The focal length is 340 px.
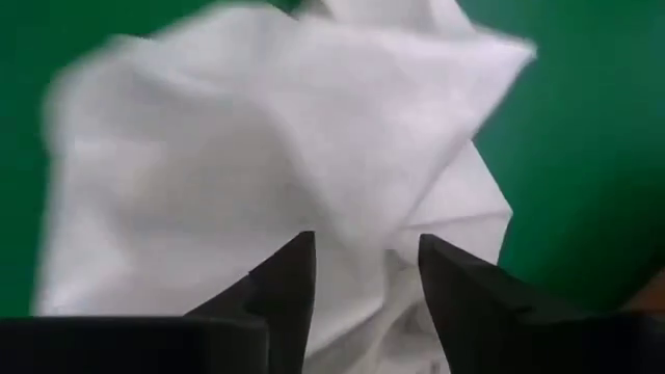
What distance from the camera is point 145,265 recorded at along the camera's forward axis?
0.167 meters

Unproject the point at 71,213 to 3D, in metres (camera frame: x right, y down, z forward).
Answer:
(-0.129, 0.012, 0.162)

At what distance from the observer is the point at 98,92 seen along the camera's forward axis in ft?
0.526

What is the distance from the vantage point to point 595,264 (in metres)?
0.195

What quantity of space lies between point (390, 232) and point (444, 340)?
8.5 cm

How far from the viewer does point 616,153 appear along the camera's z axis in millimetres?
186

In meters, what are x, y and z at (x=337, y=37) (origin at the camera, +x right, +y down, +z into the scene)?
(0.000, -0.073, 0.163)

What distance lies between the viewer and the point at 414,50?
168mm

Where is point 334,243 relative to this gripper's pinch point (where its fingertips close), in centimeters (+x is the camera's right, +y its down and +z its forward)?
(-1.2, 0.9, 5.8)

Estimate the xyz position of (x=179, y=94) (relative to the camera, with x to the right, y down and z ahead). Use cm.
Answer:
(-7.5, -4.5, 16.0)

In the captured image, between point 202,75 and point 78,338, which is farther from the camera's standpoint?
point 202,75

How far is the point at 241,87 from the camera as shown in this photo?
0.524ft

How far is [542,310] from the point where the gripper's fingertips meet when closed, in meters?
0.056

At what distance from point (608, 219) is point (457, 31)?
0.452 ft

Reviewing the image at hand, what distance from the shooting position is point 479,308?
6.9cm

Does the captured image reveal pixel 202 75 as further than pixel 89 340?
Yes

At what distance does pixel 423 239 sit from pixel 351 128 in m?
0.080

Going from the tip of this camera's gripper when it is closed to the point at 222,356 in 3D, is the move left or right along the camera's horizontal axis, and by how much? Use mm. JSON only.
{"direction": "left", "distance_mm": 24}

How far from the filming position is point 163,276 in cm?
16.7

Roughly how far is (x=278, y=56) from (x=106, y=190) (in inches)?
4.16

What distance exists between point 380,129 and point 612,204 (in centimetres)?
14.3

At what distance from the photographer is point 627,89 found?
0.182 metres

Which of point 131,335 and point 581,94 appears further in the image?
point 581,94

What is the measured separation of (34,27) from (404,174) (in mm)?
196

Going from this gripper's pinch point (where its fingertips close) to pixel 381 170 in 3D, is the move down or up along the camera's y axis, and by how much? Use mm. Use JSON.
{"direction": "up", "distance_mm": 27}
